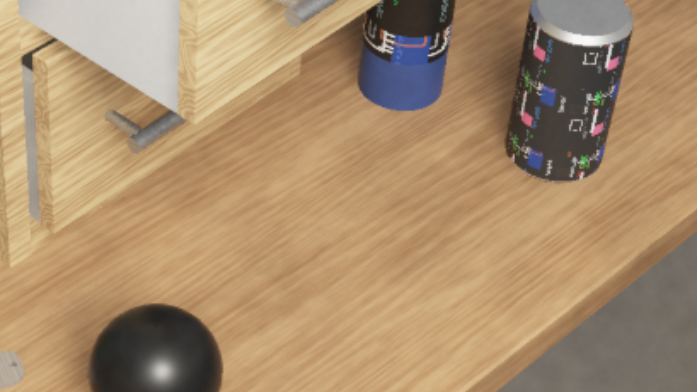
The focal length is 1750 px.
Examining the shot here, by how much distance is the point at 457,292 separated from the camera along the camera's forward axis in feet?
3.541

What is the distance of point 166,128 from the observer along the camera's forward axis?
103.7cm

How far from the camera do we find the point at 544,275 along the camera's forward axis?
1097 mm

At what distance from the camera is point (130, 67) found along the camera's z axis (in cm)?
92.7

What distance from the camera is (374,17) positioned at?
1.168 metres

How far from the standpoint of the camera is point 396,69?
3.878ft

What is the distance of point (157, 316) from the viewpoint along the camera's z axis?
94.3cm

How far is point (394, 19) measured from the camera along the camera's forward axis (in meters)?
1.156

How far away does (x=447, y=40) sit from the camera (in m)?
1.185

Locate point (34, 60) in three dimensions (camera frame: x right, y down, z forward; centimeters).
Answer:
(-17.6, -7.6, 98.0)
